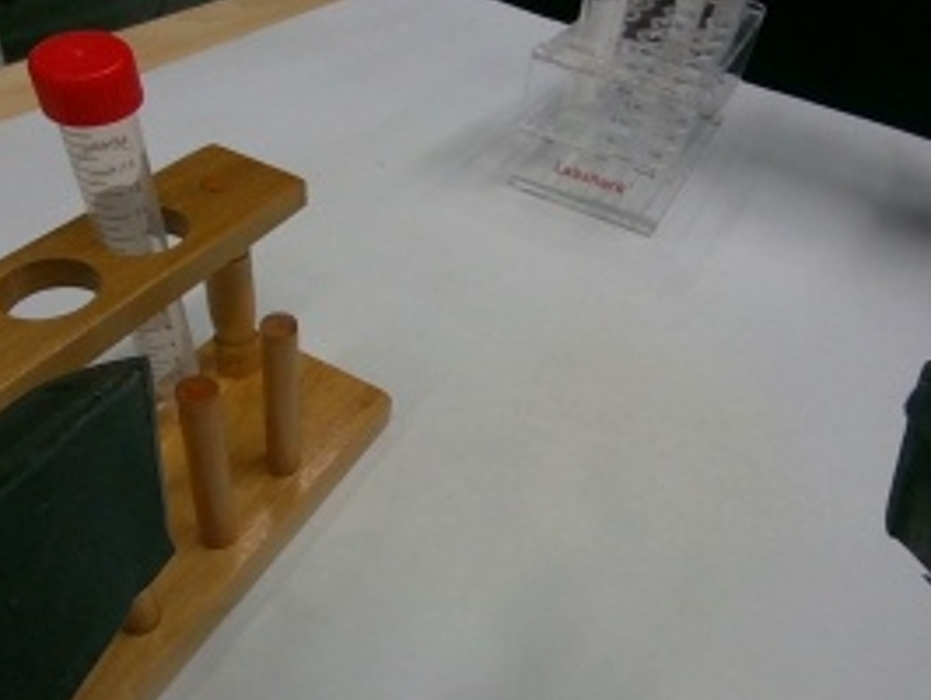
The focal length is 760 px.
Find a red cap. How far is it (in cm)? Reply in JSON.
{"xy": [82, 64], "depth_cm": 15.4}
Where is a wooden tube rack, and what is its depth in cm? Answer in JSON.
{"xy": [229, 197], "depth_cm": 20.7}
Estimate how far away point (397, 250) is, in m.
0.345
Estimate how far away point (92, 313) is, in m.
0.168
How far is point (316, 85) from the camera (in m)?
0.457
